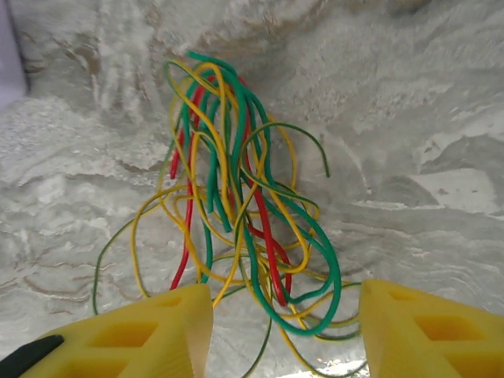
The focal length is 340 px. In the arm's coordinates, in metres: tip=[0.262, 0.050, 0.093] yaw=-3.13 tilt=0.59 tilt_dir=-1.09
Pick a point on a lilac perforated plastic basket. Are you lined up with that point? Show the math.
Lilac perforated plastic basket: at (12, 80)
Going straight down, the gripper lands at: (325, 256)
Gap right in the picture ≈ -0.190 m
Gap up in the picture ≈ 0.102 m
Picture right, in the arm's axes = (cos(yaw), sin(yaw)) = (cos(-3.13), sin(-3.13)) = (-1.000, -0.012)
Picture up, in the arm's axes = (-sin(yaw), cos(yaw)) = (0.012, -1.000)
Move = gap right × picture right + gap up × picture up = -0.190 × (-1.000, -0.012) + 0.102 × (0.012, -1.000) = (0.191, -0.100) m
Target = tip + move = (0.262, 0.050) + (0.191, -0.100) = (0.453, -0.050) m
Length of the move = √(0.191² + (-0.100)²) = 0.216 m
Lined up (within 0.02 m)? 0.216 ≥ 0.02, so no
